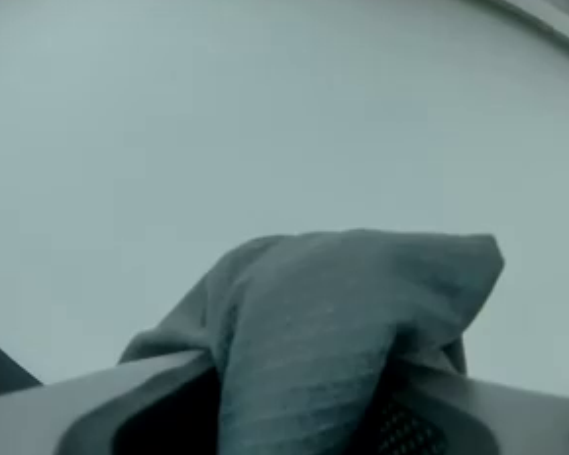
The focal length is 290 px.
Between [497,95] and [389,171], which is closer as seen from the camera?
[389,171]

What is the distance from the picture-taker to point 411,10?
39.15 inches

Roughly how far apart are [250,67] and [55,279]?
800mm

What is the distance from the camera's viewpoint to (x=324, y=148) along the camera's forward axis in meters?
0.76

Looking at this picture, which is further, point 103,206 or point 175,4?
point 175,4

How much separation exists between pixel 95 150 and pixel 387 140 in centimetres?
81.4

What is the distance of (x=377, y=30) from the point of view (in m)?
0.93

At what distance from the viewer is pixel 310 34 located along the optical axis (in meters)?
0.90

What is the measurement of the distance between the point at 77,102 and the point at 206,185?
531mm

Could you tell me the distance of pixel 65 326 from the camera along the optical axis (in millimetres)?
565

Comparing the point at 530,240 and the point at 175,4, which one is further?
the point at 175,4

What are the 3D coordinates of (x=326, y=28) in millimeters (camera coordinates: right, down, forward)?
(155, -704, 915)

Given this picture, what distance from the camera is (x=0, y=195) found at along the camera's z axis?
63.8 centimetres

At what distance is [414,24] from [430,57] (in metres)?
0.20

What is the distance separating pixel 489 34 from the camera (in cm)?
100.5

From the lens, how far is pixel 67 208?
2.131 ft

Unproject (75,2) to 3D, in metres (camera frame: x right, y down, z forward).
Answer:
(-0.906, -0.972, 0.909)

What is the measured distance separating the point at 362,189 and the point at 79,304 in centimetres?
73.4

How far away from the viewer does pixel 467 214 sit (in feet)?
2.41

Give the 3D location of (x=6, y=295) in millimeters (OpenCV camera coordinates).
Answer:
(-689, 181, 564)

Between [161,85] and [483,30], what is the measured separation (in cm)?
134.8
